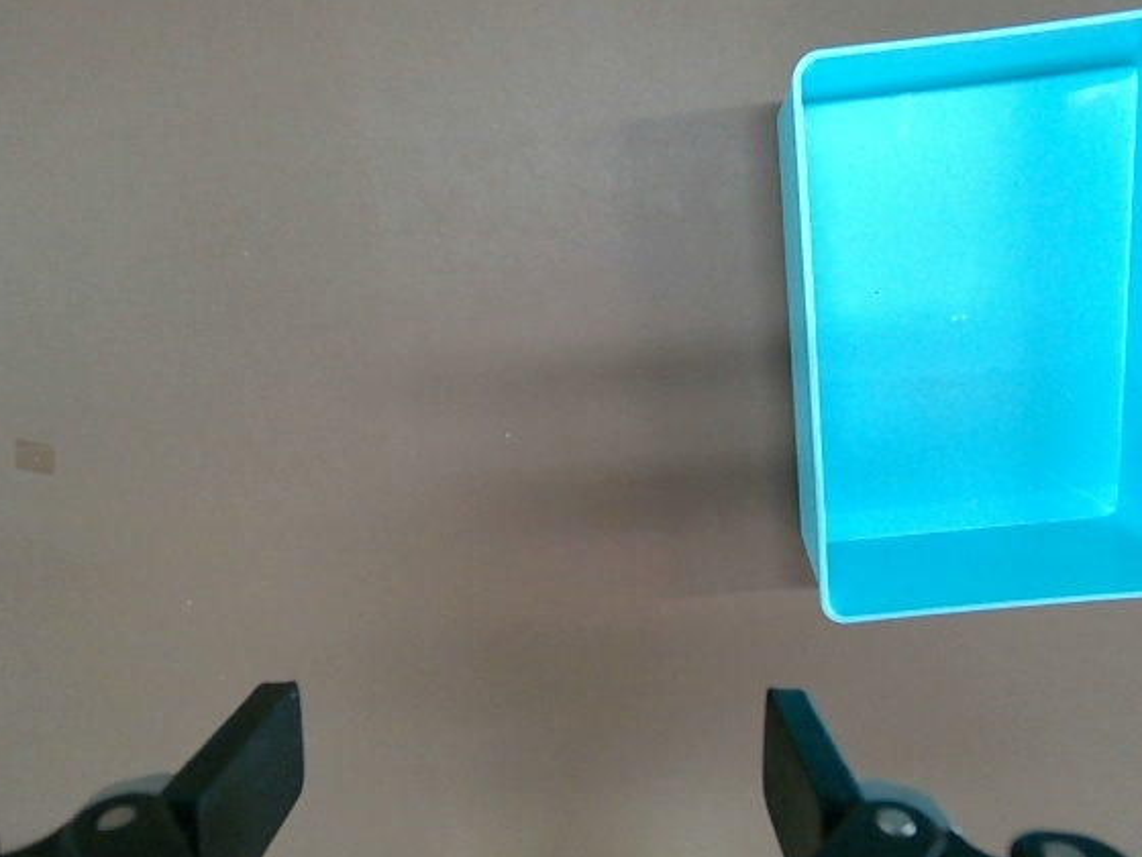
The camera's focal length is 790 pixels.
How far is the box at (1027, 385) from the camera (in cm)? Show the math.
Real span ≈ 33.1 cm
Endpoints: (1005, 29), (1041, 603)
Span in pixels = √((1041 − 1005)² + (603 − 29)²) = 575 px
Depth = focal length × real span / span in pixels = 790 × 33.1 / 575 = 45.5 cm
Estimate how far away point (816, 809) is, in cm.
11.4
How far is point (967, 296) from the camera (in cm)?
52.6
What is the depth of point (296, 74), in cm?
50.3
